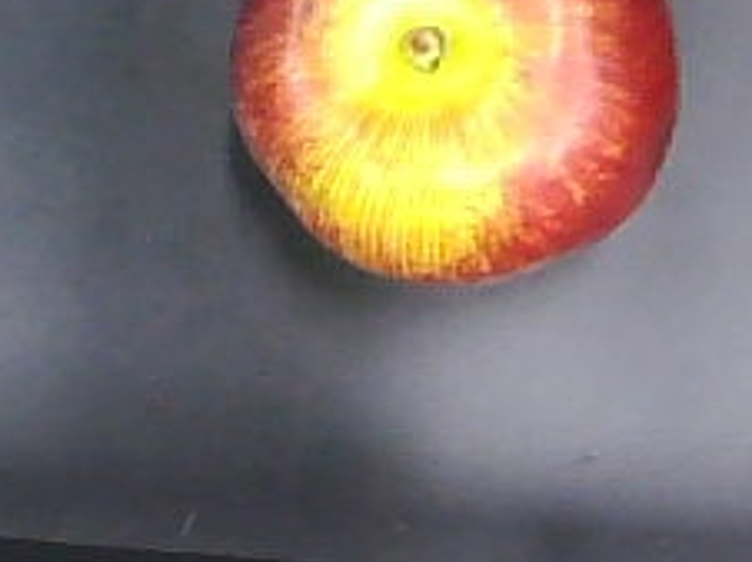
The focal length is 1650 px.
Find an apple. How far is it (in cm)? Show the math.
Position in the image: (457, 81)
Edge pixels: (248, 0), (668, 140)
Size in pixels = √((668 − 248)² + (140 − 0)²) = 443 px
Actual size ≈ 7.2 cm
Distance = focal length × actual size ÷ size in pixels = 1650 × 7.2 ÷ 443 = 26.8 cm
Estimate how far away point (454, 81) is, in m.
0.255
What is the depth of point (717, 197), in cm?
33.1
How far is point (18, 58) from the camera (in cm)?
34.1
